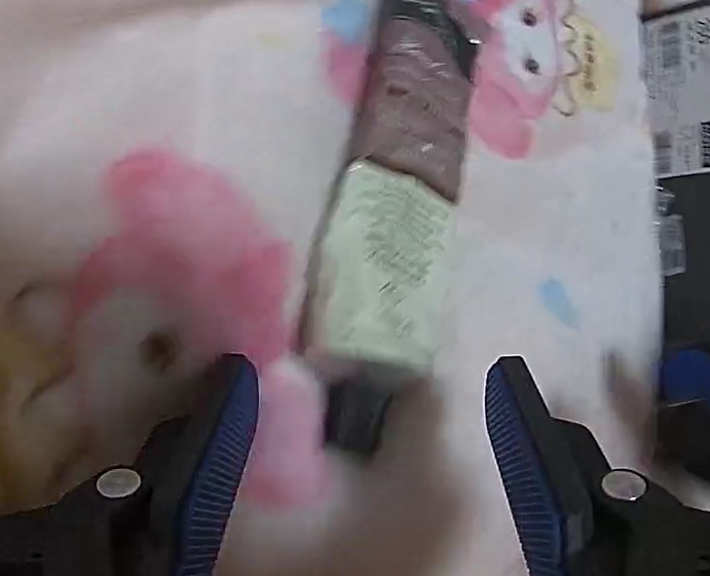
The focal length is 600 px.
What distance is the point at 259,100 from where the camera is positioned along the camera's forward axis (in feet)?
0.403

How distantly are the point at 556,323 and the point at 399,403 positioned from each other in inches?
2.69

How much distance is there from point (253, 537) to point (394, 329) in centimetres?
5.6

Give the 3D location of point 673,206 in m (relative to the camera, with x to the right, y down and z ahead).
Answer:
(0.153, -0.036, 0.257)

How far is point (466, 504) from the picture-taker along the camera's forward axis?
151 millimetres

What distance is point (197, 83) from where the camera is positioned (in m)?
0.113

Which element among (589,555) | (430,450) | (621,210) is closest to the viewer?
(589,555)

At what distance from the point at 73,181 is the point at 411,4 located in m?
0.109

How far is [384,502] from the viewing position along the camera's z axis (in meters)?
0.137

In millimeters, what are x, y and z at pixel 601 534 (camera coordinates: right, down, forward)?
(34, 36, 75)

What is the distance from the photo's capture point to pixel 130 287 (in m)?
0.105

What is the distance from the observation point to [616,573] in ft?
0.222

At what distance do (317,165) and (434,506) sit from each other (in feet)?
0.293

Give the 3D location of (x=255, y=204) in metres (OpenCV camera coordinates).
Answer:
(-0.021, -0.017, 0.122)

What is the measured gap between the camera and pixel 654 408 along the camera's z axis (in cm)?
23.2

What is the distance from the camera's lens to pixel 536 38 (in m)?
0.195

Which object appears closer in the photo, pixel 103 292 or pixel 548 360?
pixel 103 292

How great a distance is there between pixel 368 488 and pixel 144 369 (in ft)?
0.197

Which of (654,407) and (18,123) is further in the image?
(654,407)

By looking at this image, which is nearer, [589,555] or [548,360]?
[589,555]

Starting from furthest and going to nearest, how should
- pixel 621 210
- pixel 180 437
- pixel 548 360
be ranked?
1. pixel 621 210
2. pixel 548 360
3. pixel 180 437

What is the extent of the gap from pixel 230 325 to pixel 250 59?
2.22 inches

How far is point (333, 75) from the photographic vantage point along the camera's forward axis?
0.136m
